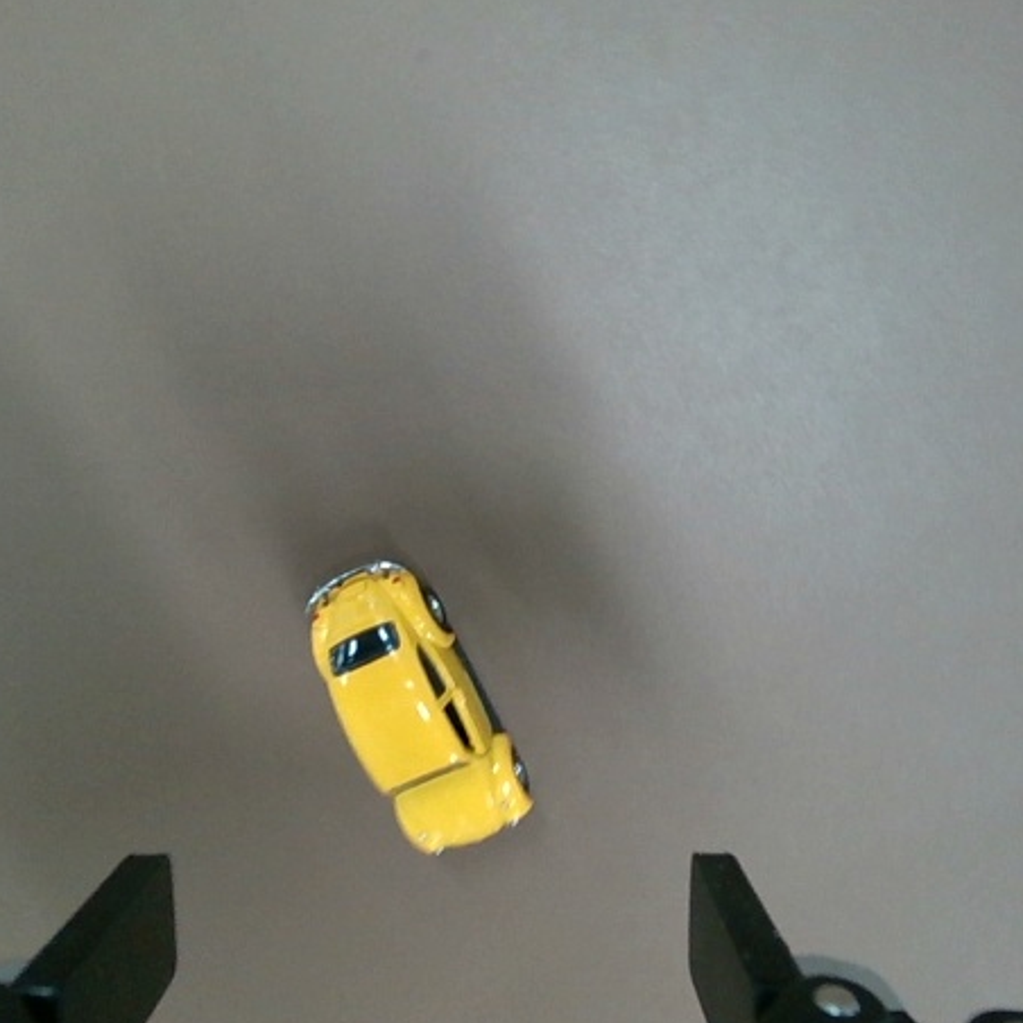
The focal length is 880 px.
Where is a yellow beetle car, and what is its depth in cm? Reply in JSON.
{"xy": [428, 738], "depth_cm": 28.7}
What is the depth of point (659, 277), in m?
0.284
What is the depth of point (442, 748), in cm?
28.8
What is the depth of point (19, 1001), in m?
0.107
